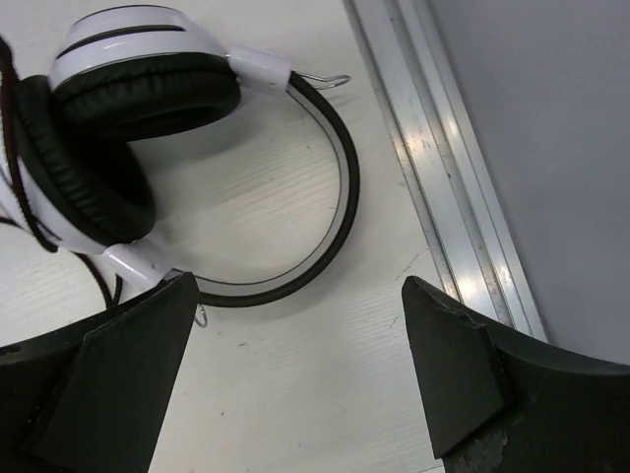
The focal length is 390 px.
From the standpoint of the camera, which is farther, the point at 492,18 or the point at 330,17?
the point at 330,17

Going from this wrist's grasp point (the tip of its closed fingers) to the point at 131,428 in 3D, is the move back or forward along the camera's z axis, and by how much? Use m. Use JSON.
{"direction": "back", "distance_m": 0.051}

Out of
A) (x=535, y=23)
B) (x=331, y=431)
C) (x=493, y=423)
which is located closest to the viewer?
(x=493, y=423)

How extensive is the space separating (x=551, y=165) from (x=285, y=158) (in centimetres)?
16.8

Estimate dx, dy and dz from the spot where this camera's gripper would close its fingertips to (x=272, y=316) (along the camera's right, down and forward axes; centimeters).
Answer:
(-2.4, 3.7, 12.6)

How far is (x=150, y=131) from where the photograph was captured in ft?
0.732

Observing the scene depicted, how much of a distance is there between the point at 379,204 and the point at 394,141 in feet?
0.148

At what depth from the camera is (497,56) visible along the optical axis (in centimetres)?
24.0

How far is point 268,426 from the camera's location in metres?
0.281

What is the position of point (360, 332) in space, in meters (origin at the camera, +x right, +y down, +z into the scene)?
(0.032, 0.064, 0.273)

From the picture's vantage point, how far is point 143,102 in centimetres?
18.2

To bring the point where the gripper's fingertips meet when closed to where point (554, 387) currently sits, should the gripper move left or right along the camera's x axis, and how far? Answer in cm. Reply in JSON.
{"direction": "right", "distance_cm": 4.2}

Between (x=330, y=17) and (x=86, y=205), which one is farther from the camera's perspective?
(x=330, y=17)

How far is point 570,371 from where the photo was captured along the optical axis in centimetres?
6.1

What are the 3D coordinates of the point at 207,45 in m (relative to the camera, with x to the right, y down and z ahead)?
(-0.056, -0.102, 0.199)

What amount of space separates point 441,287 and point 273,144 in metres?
0.154

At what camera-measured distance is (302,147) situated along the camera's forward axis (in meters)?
0.268

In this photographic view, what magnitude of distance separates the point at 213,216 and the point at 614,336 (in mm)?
265

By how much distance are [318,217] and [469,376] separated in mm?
191

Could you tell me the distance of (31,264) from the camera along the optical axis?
0.283 m

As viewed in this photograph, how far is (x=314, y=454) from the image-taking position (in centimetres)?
28.0

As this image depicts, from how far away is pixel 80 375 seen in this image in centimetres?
7.7

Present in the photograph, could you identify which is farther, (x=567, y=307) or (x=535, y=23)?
(x=567, y=307)

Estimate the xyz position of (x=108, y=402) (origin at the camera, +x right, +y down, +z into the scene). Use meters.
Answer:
(-0.048, 0.037, 0.088)

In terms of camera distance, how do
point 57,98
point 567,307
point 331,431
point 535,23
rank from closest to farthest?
point 57,98
point 535,23
point 567,307
point 331,431

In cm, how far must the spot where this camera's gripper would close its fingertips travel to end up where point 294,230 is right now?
12.5

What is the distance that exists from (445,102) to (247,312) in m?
0.206
